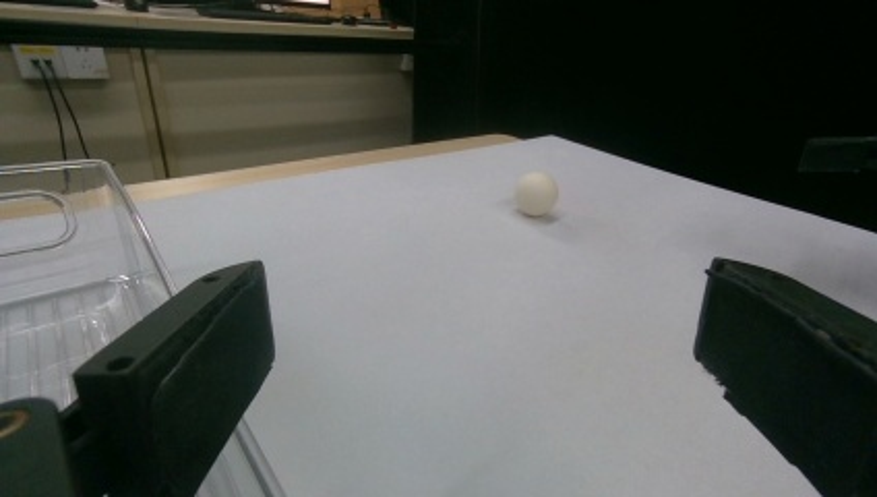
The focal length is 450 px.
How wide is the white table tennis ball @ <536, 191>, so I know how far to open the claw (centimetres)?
3.6 centimetres
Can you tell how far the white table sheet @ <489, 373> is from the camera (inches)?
9.1 inches
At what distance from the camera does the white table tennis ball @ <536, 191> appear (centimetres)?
39.5 centimetres
